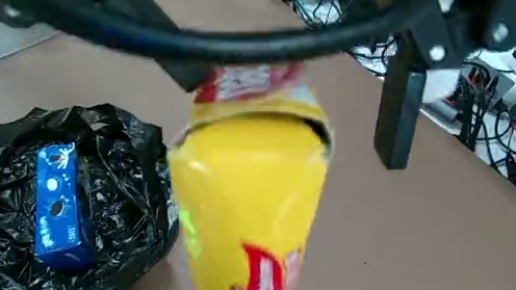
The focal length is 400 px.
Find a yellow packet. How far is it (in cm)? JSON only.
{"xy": [251, 158], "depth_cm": 7.9}
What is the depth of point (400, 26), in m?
0.09
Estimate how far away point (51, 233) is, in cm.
52.3
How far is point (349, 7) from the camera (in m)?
0.89
